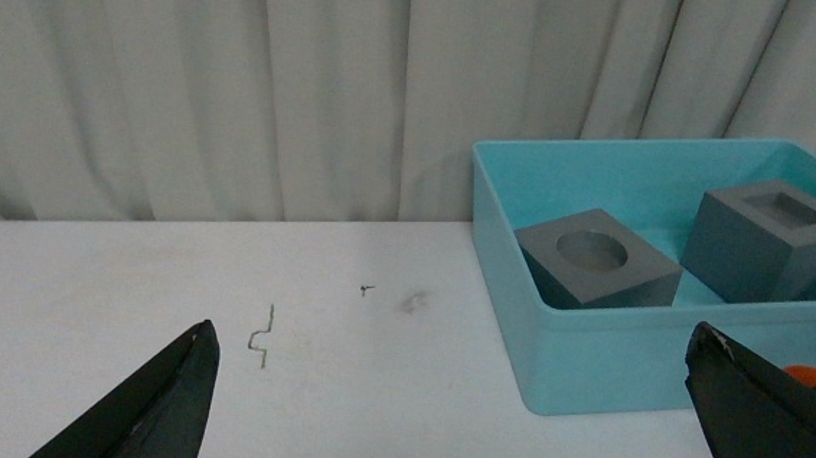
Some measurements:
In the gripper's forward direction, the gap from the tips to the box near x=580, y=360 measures 18.9 cm.
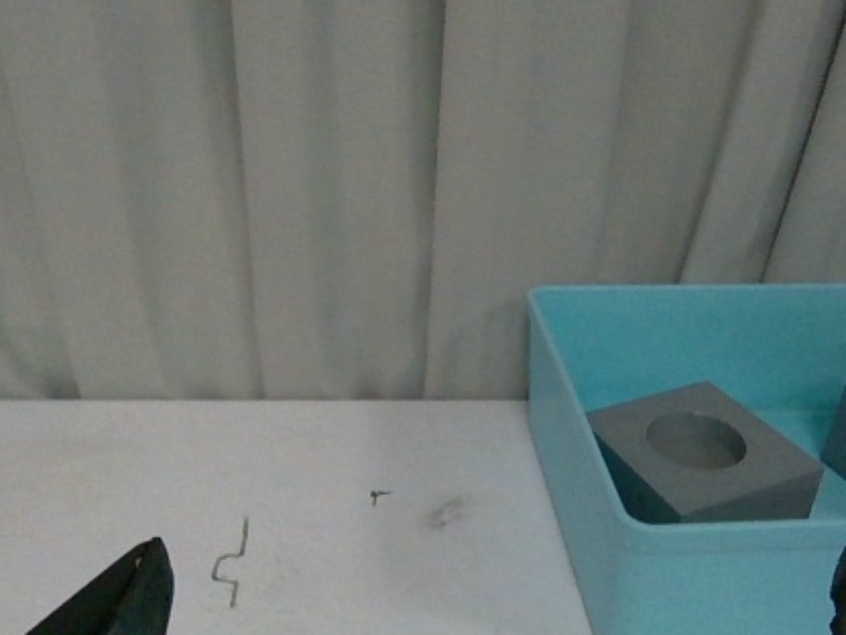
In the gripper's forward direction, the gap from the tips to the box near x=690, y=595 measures 18.9 cm.
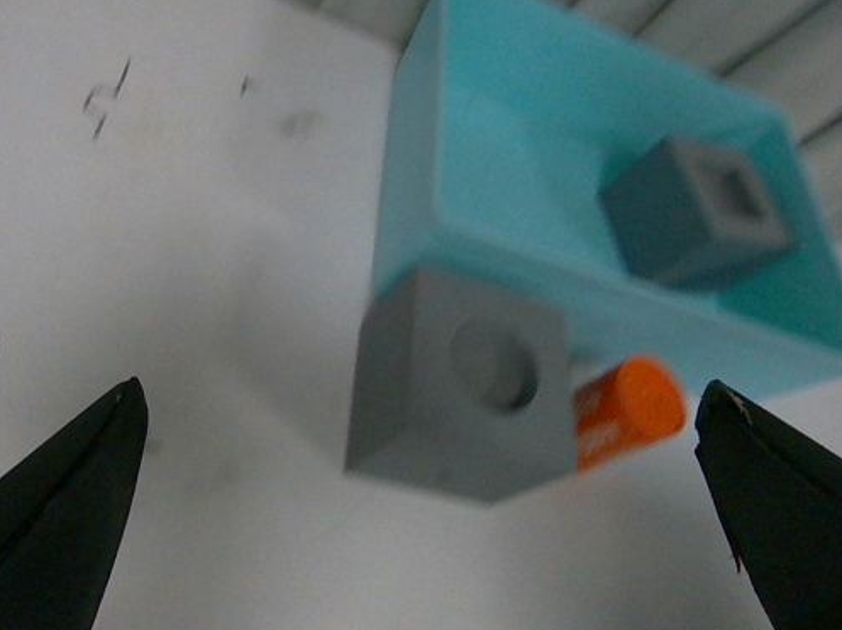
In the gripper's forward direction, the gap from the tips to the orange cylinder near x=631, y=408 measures 18.0 cm.
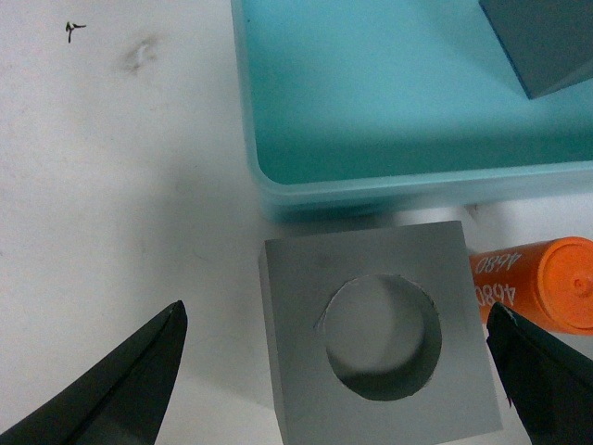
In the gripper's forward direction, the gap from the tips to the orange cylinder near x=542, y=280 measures 5.4 cm.
